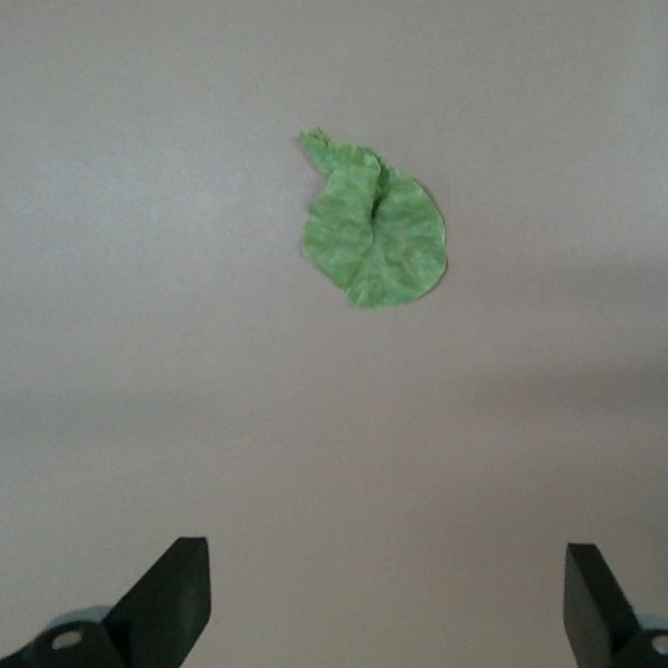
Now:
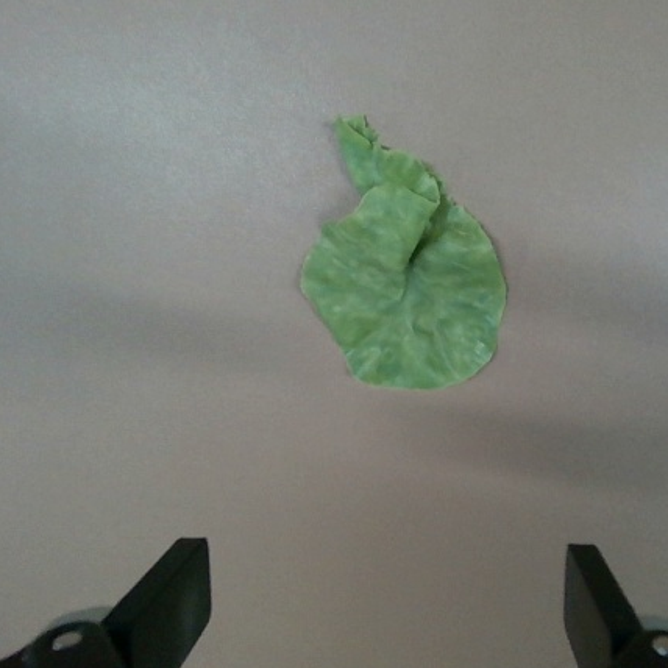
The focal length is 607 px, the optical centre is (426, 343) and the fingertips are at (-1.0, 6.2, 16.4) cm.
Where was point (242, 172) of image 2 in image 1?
[246, 186]
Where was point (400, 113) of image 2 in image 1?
[341, 120]
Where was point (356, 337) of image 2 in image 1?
[349, 278]
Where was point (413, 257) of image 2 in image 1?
[373, 212]
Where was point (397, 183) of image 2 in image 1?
[349, 163]
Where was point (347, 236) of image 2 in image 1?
[325, 208]
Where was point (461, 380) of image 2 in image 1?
[428, 288]
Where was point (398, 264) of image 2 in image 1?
[364, 218]
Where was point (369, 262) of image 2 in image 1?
[344, 223]
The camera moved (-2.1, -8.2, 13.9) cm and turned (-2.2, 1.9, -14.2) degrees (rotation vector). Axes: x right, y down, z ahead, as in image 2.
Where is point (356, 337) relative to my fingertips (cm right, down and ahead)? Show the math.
In image 1: (349, 278)
Lens distortion: small
Corrected for the turn = (349, 278) rotated by (2.2, -1.9, 14.2) degrees = (350, 235)
Shift in y = 235 - 337 = -102 px
Pixels from centre = 235 - 343 = -108 px
Depth = (focal length · move down - pixels from centre · move ahead) / shift = (607 · (-8.2) - (-108) · 13.9) / (-102) = (-4977.4 - (-1501.2)) / (-102) = -3476.2 / (-102) = 34.1 cm
Right of the camera = (x - centre x) · depth / focal length = (356 - 426) · 34.1 / 607 = -3.9 cm
Down from the camera = (y - centre y) · depth / focal length = (337 - 343) · 34.1 / 607 = -0.3 cm
From the fingertips = (right, down, depth) - fingertips = (-3.9, -0.3, 34.1) - (-1.0, 6.2, 16.4) = (-2.9, -6.5, 17.7) cm
Would closing now pinch that exact spot? no
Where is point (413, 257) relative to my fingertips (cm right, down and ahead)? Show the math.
In image 1: (373, 212)
Lens distortion: small
Corrected for the turn = (373, 212) rotated by (2.2, -1.9, 14.2) degrees = (389, 176)
Shift in y = 176 - 257 = -81 px
Pixels from centre = 176 - 343 = -167 px
Depth = (focal length · move down - pixels from centre · move ahead) / shift = (607 · (-8.2) - (-167) · 13.9) / (-81) = (-4977.4 - (-2321.3)) / (-81) = -2656.1 / (-81) = 32.8 cm
Right of the camera = (x - centre x) · depth / focal length = (413 - 426) · 32.8 / 607 = -0.7 cm
Down from the camera = (y - centre y) · depth / focal length = (257 - 343) · 32.8 / 607 = -4.6 cm
From the fingertips = (right, down, depth) - fingertips = (-0.7, -4.6, 32.8) - (-1.0, 6.2, 16.4) = (0.3, -10.8, 16.4) cm
Would closing now pinch that exact spot? no
